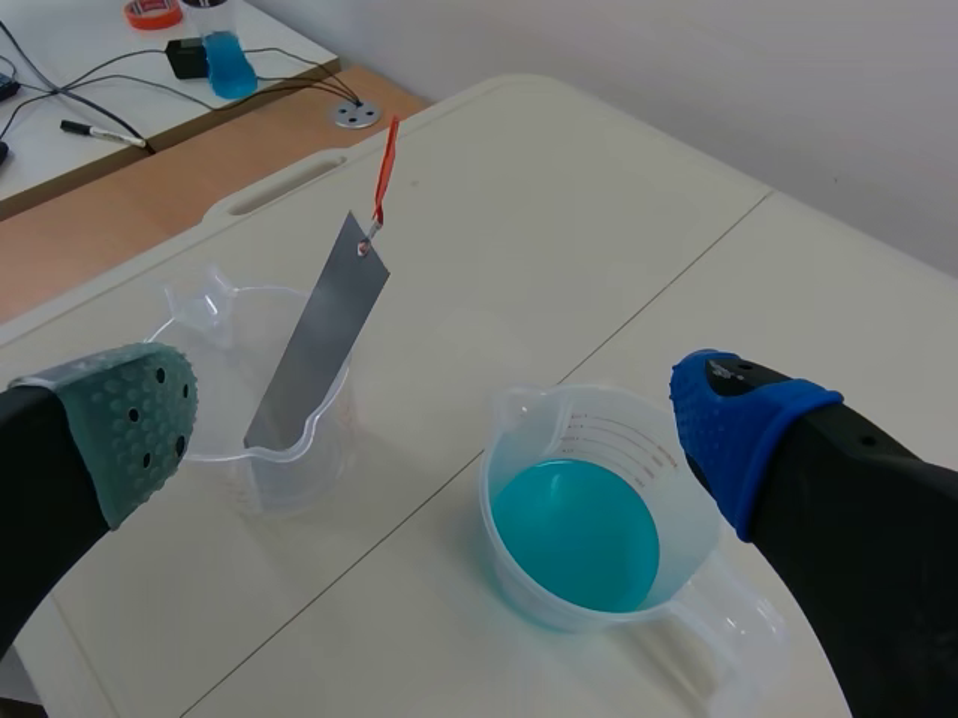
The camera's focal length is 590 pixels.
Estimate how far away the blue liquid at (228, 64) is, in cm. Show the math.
Real size ~ 6.1 cm
Endpoints: (208, 75), (244, 57)
Size in the image = sqrt((244 - 208)**2 + (75 - 57)**2) = 40 px
Depth = focal length * real size / size in the image = 590 * 6.1 / 40 = 90.0 cm
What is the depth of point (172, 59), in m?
0.886
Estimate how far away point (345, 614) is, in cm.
27.2
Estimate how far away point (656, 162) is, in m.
0.480
